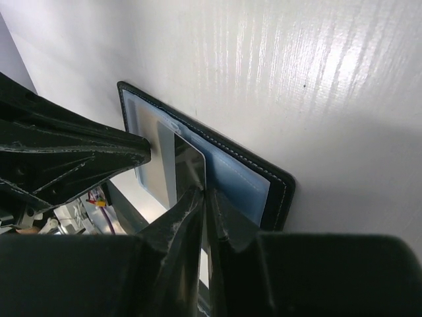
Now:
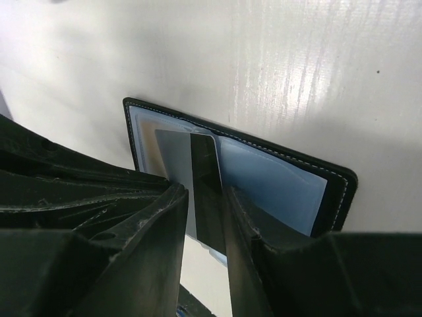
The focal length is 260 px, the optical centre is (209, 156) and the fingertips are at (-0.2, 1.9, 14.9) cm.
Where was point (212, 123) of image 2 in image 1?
[185, 116]
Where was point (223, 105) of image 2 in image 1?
[191, 100]
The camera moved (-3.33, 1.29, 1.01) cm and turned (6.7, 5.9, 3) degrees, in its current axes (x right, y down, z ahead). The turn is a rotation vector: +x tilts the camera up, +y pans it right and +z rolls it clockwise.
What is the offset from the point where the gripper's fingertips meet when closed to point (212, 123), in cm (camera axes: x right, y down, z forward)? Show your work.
Same point in image 1: (185, 116)
Lens distortion: small
Corrected for the turn = (185, 116) rotated by (-6.7, -5.9, -3) degrees = (157, 148)
Shift in x = 157 - 212 = -55 px
Pixels from centre = 157 - 209 = -52 px
Depth = (focal length * move right - pixels from centre * move ahead) / shift = (260 * (-3.33) - (-52) * 1.01) / (-55) = (-865.8 - (-52.52)) / (-55) = -813.28 / (-55) = 14.8 cm
Right of the camera = (x - centre x) * depth / focal length = (212 - 209) * 14.8 / 260 = 0.2 cm
Down from the camera = (y - centre y) * depth / focal length = (123 - 156) * 14.8 / 260 = -1.9 cm
Offset = (right, down, depth) - fingertips = (0.2, -1.9, 14.8) - (-0.2, 1.9, 14.9) = (0.4, -3.8, -0.1) cm
Would closing now pinch that exact spot? no
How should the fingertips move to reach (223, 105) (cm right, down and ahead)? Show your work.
Same point in image 1: (191, 100)
Lens distortion: small
Corrected for the turn = (191, 100) rotated by (-6.7, -5.9, -3) degrees = (162, 132)
Shift in x = 162 - 223 = -61 px
Pixels from centre = 162 - 209 = -47 px
Depth = (focal length * move right - pixels from centre * move ahead) / shift = (260 * (-3.33) - (-47) * 1.01) / (-61) = (-865.8 - (-47.47)) / (-61) = -818.33 / (-61) = 13.4 cm
Right of the camera = (x - centre x) * depth / focal length = (223 - 209) * 13.4 / 260 = 0.7 cm
Down from the camera = (y - centre y) * depth / focal length = (105 - 156) * 13.4 / 260 = -2.6 cm
Offset = (right, down, depth) - fingertips = (0.7, -2.6, 13.4) - (-0.2, 1.9, 14.9) = (0.9, -4.5, -1.5) cm
Would closing now pinch that exact spot? no
